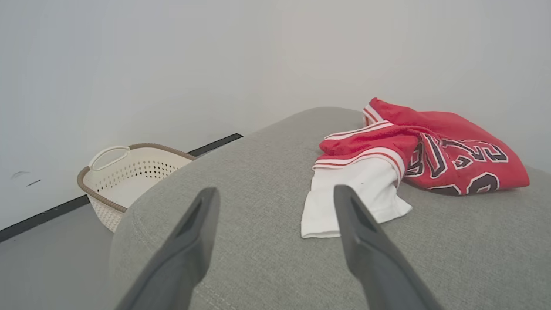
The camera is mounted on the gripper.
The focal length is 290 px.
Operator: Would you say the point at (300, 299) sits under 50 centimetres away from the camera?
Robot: Yes.
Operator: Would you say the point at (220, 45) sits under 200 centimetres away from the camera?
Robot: Yes.
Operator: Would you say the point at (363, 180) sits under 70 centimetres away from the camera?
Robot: Yes.
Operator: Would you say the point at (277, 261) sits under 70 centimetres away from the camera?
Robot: Yes.
